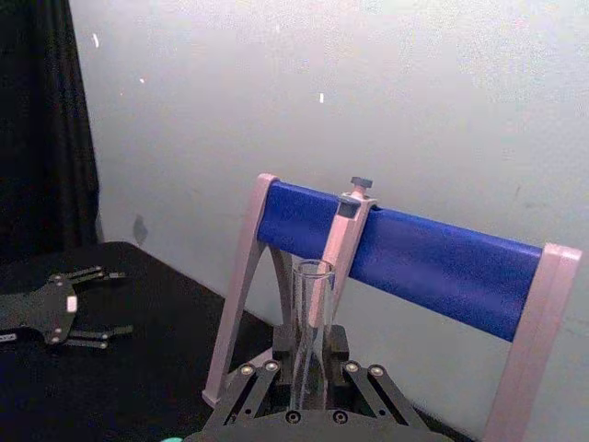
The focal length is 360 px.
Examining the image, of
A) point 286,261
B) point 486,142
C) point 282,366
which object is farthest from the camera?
point 286,261

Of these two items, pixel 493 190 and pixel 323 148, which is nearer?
pixel 493 190

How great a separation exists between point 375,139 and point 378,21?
126mm

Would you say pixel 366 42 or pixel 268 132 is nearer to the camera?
pixel 366 42

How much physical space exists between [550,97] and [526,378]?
0.234 metres

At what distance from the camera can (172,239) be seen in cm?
75.7

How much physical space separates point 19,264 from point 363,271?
726 millimetres

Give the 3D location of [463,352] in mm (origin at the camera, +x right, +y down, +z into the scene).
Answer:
(193, 148, 406)

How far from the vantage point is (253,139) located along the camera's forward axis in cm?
54.9

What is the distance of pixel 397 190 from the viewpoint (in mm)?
419

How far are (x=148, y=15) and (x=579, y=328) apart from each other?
0.770 meters

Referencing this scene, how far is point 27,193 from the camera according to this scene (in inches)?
33.55

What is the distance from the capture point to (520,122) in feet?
1.077

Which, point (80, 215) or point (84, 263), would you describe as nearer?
point (84, 263)

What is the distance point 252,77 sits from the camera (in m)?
0.524

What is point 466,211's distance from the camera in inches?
14.77

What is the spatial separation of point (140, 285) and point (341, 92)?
1.672 ft

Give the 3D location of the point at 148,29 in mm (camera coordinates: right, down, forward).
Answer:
(-262, -350, 656)

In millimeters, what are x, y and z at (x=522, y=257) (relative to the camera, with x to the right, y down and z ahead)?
(159, 25, 248)

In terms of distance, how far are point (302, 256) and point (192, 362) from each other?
0.841ft

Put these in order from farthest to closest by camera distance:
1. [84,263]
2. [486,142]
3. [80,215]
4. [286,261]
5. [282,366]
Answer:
[80,215], [84,263], [286,261], [486,142], [282,366]

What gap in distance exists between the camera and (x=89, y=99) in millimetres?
853

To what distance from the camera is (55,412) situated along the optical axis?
402mm
